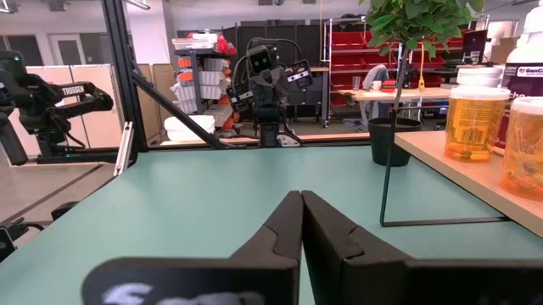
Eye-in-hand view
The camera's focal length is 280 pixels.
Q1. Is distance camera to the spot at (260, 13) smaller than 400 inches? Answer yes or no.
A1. Yes.

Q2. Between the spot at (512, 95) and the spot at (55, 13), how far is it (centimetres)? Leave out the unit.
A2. 542.6

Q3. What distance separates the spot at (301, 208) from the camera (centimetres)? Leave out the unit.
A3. 8.6

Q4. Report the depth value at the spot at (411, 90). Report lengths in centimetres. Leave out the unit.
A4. 255.4

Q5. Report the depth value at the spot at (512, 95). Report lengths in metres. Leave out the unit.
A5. 0.248

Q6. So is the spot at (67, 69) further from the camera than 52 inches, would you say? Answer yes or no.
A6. Yes.

